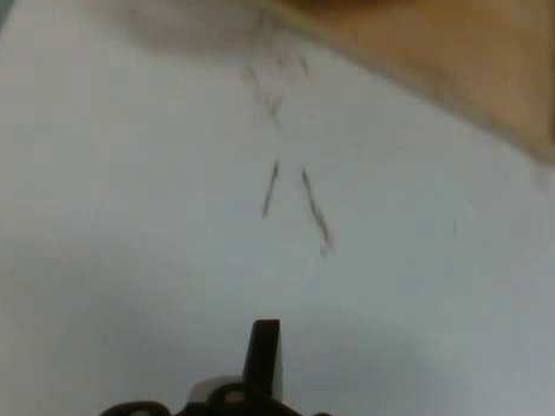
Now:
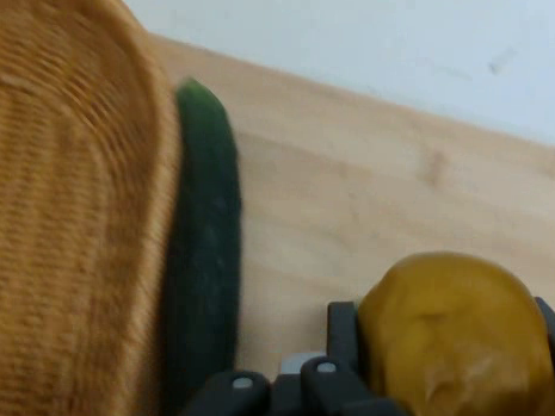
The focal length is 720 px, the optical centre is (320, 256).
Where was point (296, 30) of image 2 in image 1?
out of view
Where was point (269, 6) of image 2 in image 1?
out of view
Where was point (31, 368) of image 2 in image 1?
out of view
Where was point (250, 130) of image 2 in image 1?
out of view
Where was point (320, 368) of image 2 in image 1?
on the gripper
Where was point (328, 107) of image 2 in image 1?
out of view
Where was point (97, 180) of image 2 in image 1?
out of view
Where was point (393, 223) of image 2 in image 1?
out of view
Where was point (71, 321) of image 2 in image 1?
out of view
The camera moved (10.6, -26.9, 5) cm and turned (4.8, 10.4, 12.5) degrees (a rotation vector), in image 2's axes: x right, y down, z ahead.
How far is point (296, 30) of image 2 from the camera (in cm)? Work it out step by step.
In image 1: out of view, so can't triangulate
Depth by eye: about 41.2 cm
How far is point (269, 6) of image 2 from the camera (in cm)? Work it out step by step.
In image 1: out of view, so can't triangulate
Depth by eye: about 41.5 cm
